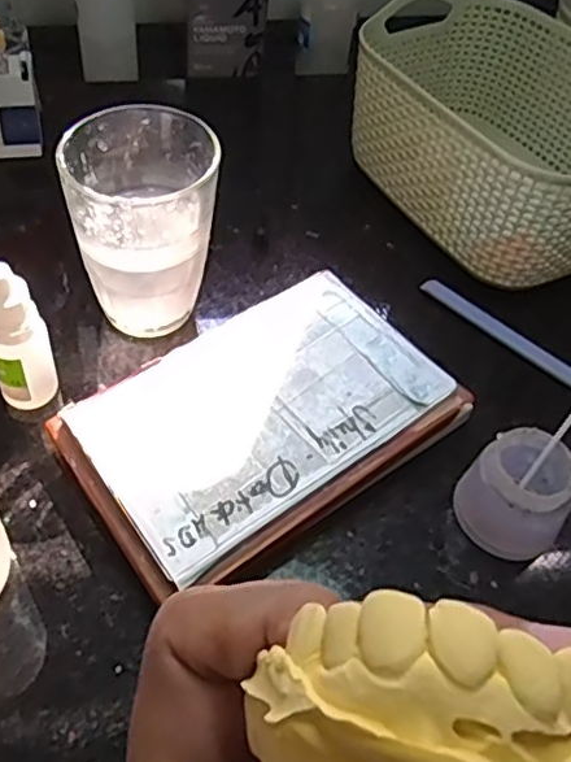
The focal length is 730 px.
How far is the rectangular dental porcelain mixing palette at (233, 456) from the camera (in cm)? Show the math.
Opposite edges: (109, 532), (412, 342)
Real size ≈ 15.1 cm
Size in the image = √((412 - 109)² + (532 - 342)²) = 358 px
Distance = focal length · real size / size in the image = 730 · 15.1 / 358 = 30.8 cm
